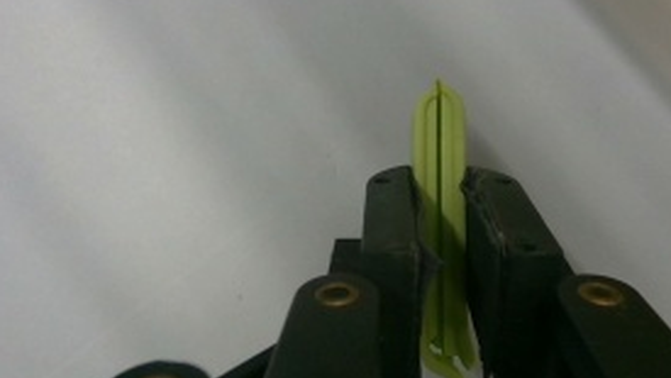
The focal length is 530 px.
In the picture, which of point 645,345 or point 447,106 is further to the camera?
point 447,106

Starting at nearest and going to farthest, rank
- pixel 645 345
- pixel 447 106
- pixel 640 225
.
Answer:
pixel 645 345, pixel 447 106, pixel 640 225

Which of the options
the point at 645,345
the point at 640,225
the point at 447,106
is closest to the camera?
the point at 645,345

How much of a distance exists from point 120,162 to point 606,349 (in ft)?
0.417

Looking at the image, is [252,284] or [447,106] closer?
[447,106]

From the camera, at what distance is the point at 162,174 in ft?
0.476

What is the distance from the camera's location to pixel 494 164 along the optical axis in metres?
0.143

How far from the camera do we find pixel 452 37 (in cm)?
15.0

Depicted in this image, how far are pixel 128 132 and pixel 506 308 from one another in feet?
0.374

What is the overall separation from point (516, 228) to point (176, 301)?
0.094 metres

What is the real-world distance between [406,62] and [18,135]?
0.105 metres

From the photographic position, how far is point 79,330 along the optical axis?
138 millimetres

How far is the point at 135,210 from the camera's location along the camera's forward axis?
0.471 ft

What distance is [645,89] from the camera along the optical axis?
5.72 inches

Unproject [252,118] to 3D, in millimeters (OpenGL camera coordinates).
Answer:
(-22, 19, -147)

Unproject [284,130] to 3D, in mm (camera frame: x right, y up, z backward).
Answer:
(-13, 16, -146)

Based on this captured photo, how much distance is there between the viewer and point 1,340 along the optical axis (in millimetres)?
139

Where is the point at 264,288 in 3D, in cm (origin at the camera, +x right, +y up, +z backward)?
(-1.8, -2.5, -13.9)

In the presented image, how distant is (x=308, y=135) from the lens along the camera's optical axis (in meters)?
0.146

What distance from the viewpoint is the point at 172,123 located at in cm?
14.8

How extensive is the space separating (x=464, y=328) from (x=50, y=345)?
0.106 metres

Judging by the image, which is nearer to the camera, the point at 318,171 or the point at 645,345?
the point at 645,345

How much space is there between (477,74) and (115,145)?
0.329ft
